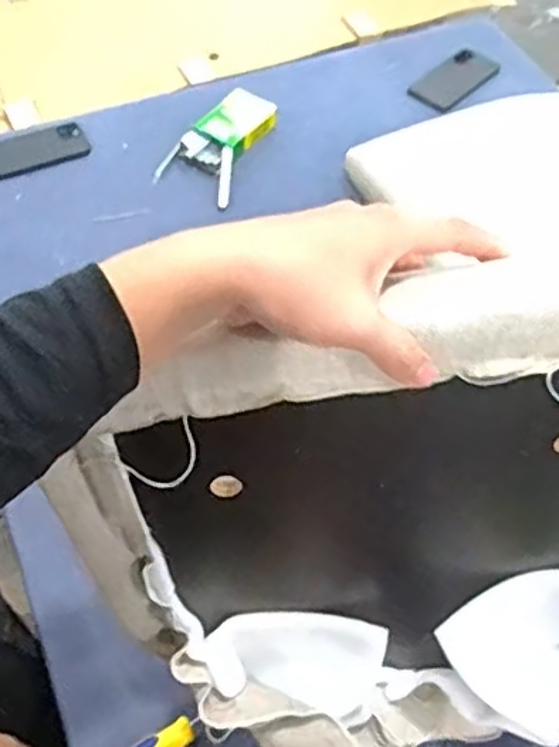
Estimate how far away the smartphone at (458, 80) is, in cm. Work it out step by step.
Edges: (423, 103), (484, 55)
Actual size across the line of sight: about 12.6 cm
Size in the image = sqrt((484 - 423)^2 + (103 - 55)^2) = 78 px
Focal length: about 790 px
Distance = focal length * actual size / size in the image = 790 * 12.6 / 78 = 127.6 cm
